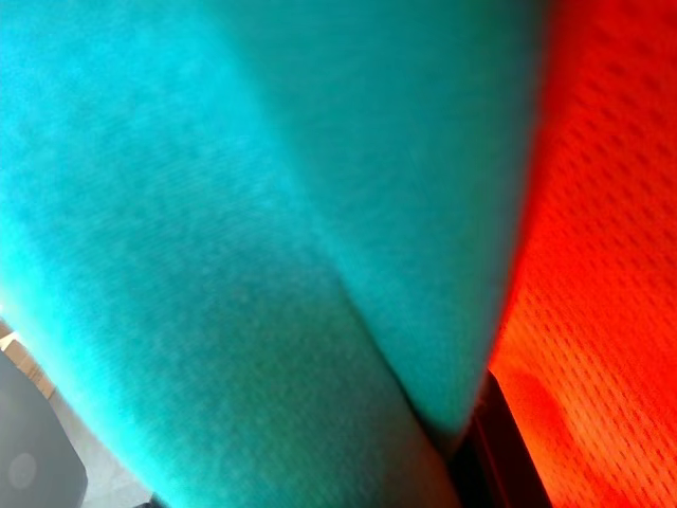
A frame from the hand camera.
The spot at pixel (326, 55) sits 0.052 m from the camera.
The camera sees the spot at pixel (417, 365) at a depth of 0.060 m.
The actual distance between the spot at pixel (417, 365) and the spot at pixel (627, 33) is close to 0.065 m.
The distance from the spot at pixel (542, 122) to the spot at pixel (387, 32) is 0.033 m.
